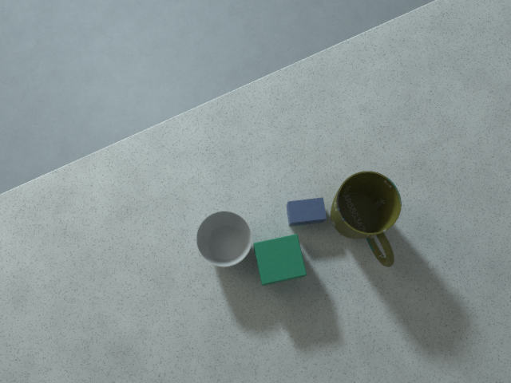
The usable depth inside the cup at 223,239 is 0.05 metres.
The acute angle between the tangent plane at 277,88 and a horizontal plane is 0 degrees.
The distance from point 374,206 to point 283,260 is 0.16 metres.
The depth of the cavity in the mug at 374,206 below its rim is 0.09 metres.
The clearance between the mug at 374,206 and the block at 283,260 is 0.05 metres.
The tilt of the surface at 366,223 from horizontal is 0 degrees.
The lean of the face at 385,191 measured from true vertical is 2 degrees.
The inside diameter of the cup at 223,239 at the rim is 0.07 metres.
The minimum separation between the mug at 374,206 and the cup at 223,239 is 0.11 metres.
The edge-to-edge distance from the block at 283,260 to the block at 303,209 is 0.02 metres.
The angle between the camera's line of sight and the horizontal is 78 degrees.
